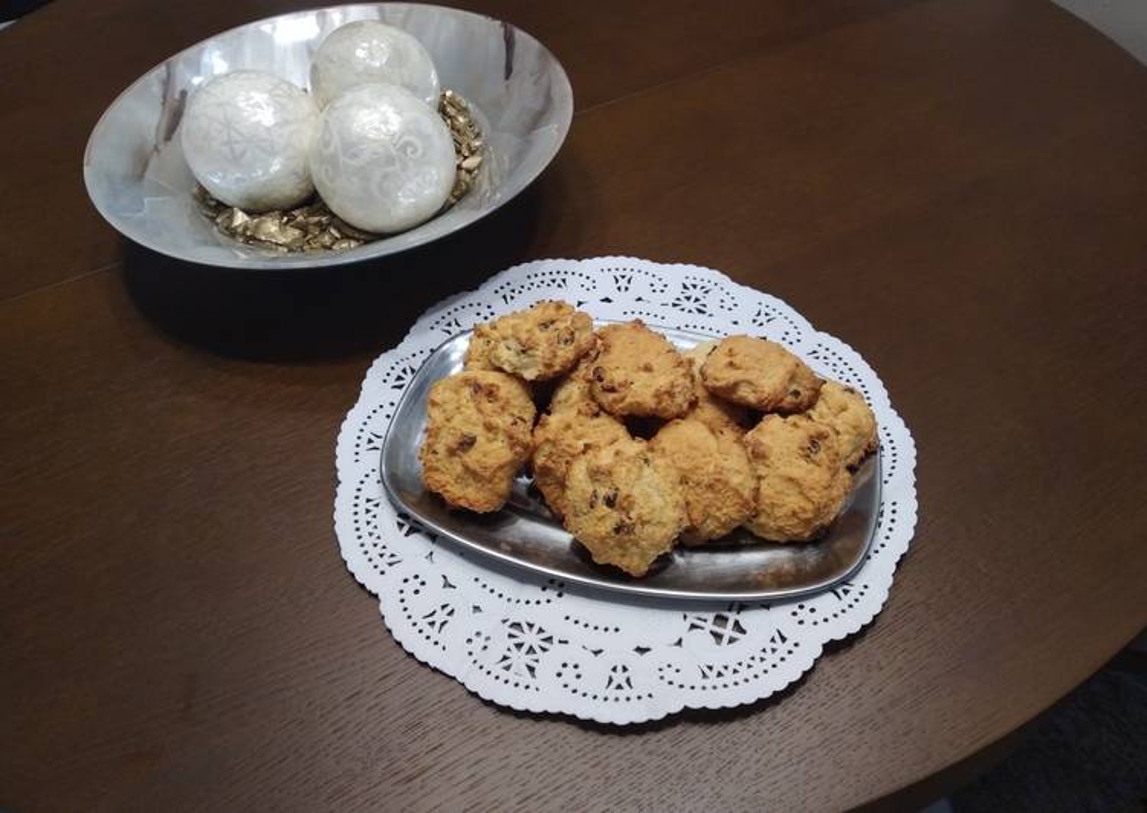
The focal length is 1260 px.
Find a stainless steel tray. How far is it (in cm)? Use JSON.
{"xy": [570, 561], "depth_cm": 65.9}
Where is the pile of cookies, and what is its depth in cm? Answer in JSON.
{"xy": [643, 434], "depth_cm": 69.5}
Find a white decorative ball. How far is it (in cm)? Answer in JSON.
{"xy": [382, 159], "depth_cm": 76.7}
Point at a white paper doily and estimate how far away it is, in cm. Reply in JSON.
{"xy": [573, 619], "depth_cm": 64.3}
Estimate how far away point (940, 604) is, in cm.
65.5
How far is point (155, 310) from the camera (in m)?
0.81
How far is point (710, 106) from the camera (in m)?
0.96
